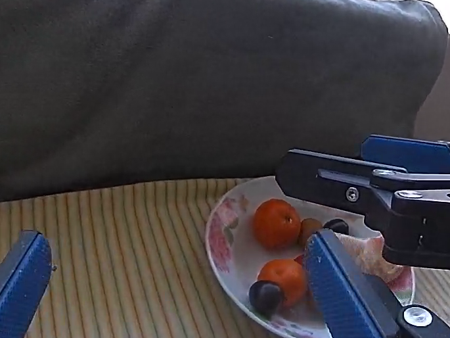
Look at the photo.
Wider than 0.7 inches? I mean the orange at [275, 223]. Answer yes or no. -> Yes
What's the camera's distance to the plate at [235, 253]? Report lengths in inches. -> Roughly 11.6 inches
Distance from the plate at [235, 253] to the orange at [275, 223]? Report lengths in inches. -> Roughly 1.6 inches
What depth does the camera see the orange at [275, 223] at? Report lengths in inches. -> Roughly 12.0 inches
